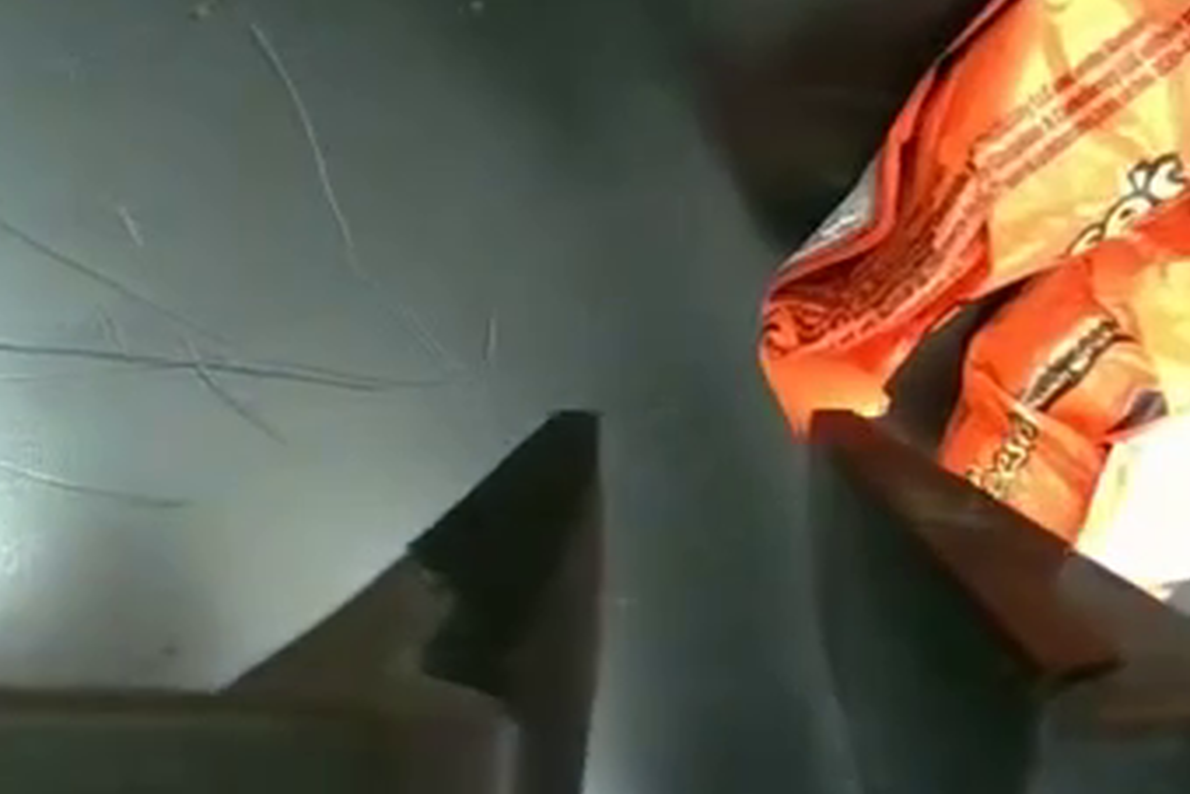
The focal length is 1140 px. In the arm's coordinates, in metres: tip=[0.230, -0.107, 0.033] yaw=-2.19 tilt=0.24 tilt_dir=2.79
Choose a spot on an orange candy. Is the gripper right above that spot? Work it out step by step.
Orange candy: pixel (1100, 299)
Where the gripper would land: (656, 255)
Gap right in the picture ≈ 0.051 m
Gap up in the picture ≈ 0.001 m
Picture right, in the arm's axes = (cos(yaw), sin(yaw)) = (cos(-2.19), sin(-2.19)) = (-0.580, -0.814)
Picture up, in the arm's axes = (-sin(yaw), cos(yaw)) = (0.814, -0.580)
Move = gap right × picture right + gap up × picture up = 0.051 × (-0.580, -0.814) + 0.001 × (0.814, -0.580) = (-0.029, -0.042) m
Target = tip + move = (0.230, -0.107) + (-0.029, -0.042) = (0.201, -0.149) m
Length of the move = √((-0.029)² + (-0.042)²) = 0.051 m
Lined up (within 0.02 m)? 0.051 ≥ 0.02, so no
